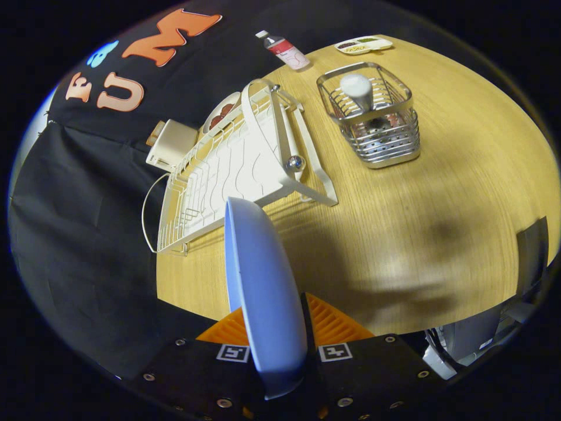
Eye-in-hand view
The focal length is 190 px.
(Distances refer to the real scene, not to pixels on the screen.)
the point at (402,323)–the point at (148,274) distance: 1.098 meters
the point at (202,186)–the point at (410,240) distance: 0.461 meters
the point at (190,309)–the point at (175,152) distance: 0.548 meters
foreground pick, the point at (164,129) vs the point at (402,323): The point at (402,323)
